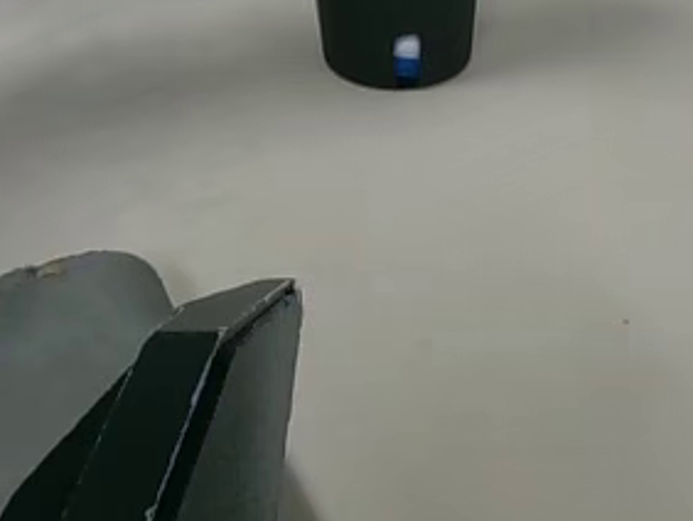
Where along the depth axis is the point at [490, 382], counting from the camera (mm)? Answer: Depth: 211 mm.
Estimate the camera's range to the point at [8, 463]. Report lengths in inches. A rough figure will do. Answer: About 7 in from the camera.
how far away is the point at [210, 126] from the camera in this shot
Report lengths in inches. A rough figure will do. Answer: The point at [210, 126] sits about 12 in away.
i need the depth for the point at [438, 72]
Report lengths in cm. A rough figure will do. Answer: About 32 cm from the camera.
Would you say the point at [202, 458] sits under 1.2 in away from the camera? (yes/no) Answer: No.
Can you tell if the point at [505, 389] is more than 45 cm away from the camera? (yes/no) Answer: No.
